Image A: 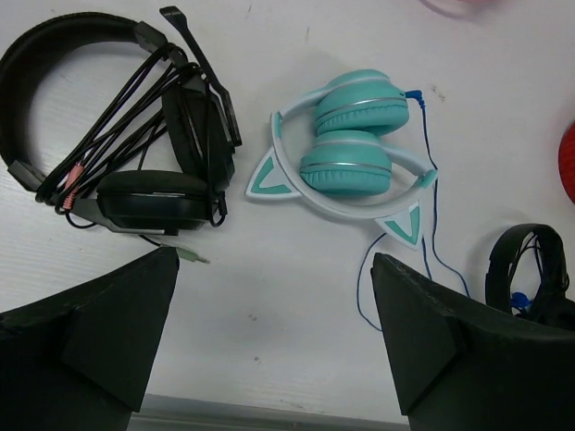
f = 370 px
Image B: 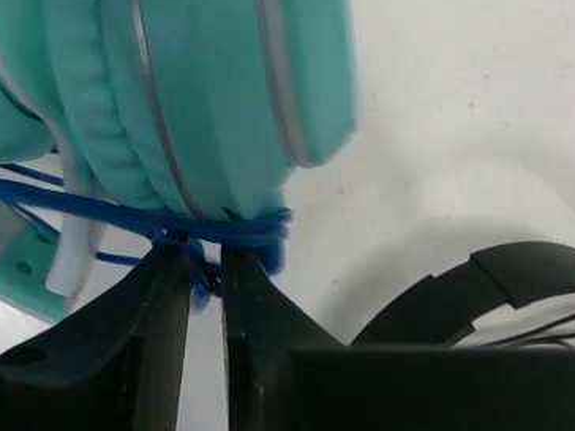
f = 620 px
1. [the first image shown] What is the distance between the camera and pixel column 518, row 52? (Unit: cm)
48.5 centimeters
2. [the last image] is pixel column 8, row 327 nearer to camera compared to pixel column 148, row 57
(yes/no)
no
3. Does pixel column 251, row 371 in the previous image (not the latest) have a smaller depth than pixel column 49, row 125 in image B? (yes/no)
no
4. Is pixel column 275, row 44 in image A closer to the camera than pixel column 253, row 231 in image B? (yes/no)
no
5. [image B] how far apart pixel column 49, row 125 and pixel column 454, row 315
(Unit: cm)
14.9 centimeters
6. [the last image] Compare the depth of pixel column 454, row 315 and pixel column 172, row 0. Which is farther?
pixel column 454, row 315
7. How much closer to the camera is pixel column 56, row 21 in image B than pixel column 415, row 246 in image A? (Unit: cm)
24.3 centimeters
